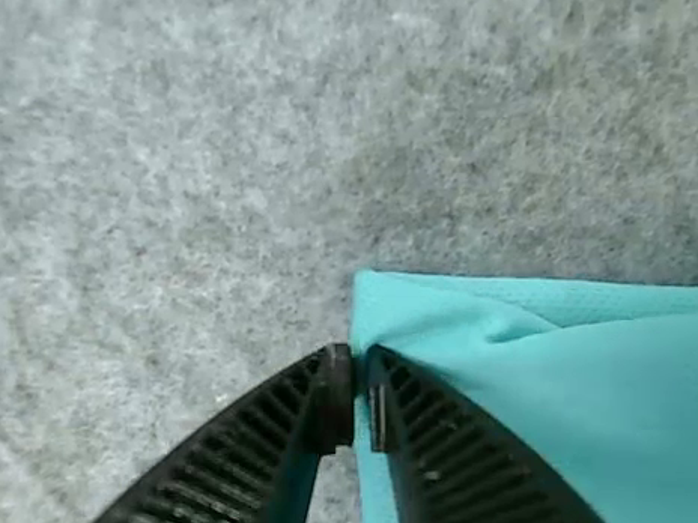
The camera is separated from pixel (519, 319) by 0.119 meters.
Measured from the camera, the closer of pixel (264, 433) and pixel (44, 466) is pixel (264, 433).
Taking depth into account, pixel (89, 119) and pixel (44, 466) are 0.068 meters apart.
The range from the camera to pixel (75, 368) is 0.131 meters.
